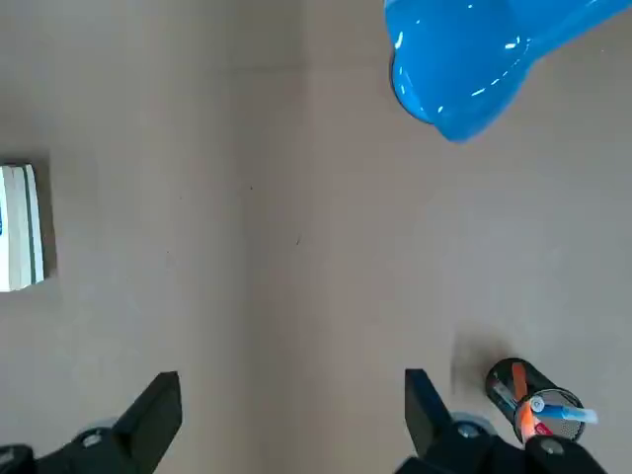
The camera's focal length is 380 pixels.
Aiming the tool tip at the blue desk lamp without moving forward requires 9 cm to the right and 15 cm up.
The distance between the camera and the blue desk lamp comes out to 22 cm.
